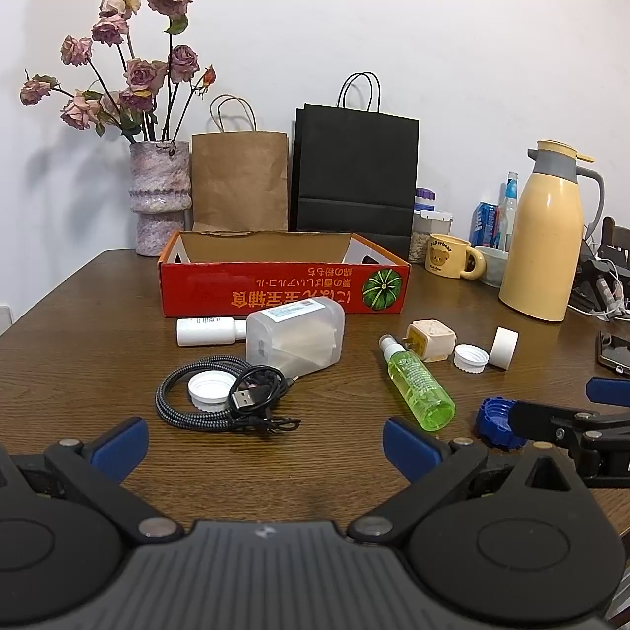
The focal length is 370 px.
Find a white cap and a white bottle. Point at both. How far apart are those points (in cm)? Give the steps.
White cap: pixel (470, 359), depth ≈ 35.2 cm
White bottle: pixel (297, 339), depth ≈ 31.8 cm
Gap across the image ≈ 19.3 cm
Depth gap = 35.2 − 31.8 = 3.4 cm
Distance = √(gap across the image² + depth gap²) = √(19.3² + 3.4²) = 19.6 cm
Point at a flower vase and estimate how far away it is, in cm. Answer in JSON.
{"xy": [160, 198], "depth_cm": 67.3}
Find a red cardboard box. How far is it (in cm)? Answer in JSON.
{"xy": [209, 274], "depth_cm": 43.3}
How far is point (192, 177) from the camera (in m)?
0.738
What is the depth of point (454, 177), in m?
0.801
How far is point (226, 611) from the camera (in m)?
0.040
